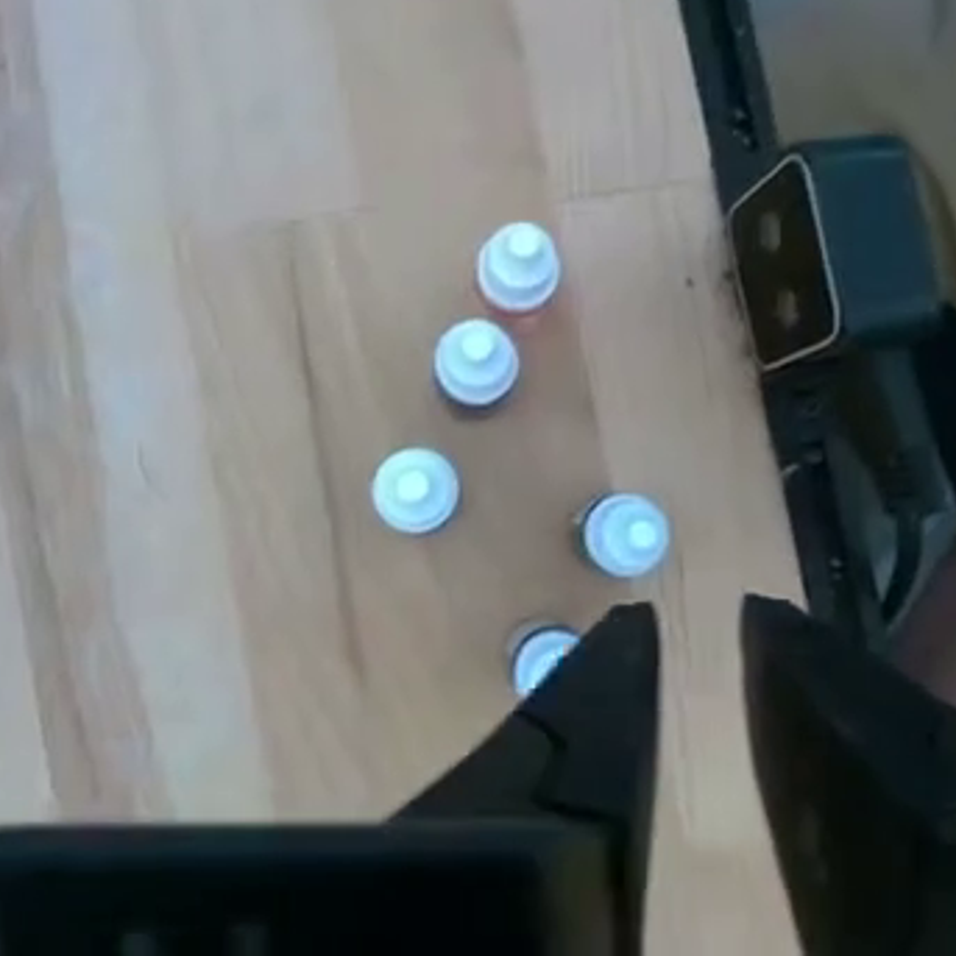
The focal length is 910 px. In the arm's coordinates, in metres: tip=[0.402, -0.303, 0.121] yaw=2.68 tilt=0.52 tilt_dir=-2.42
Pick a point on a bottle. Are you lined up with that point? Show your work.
Bottle: pixel (413, 480)
Where the gripper would land: (551, 602)
Error right in the image ≈ -0.033 m
Error up in the image ≈ 0.025 m
Image right, in the arm's axes = (cos(yaw), sin(yaw)) = (cos(2.68), sin(2.68)) = (-0.895, 0.445)
Image up, in the arm's axes = (-sin(yaw), cos(yaw)) = (-0.445, -0.895)
Move = error right * image right + error up * image up = -0.033 * (-0.895, 0.445) + 0.025 * (-0.445, -0.895) = (0.018, -0.037) m
Target = tip + move = (0.402, -0.303) + (0.018, -0.037) = (0.420, -0.340) m
Length of the move = sqrt(0.018^2 + (-0.037)^2) = 0.041 m
Lined up (within 0.02 m)? 0.041 >= 0.02, so no
